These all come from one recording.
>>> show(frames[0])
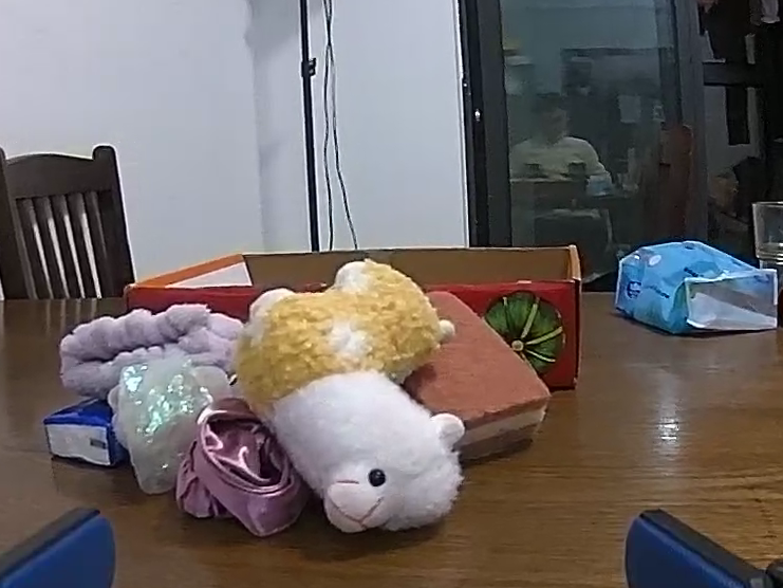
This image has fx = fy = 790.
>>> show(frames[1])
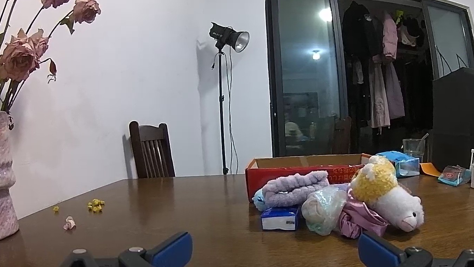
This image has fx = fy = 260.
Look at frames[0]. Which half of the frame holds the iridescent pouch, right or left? left
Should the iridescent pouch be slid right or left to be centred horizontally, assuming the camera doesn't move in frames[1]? left
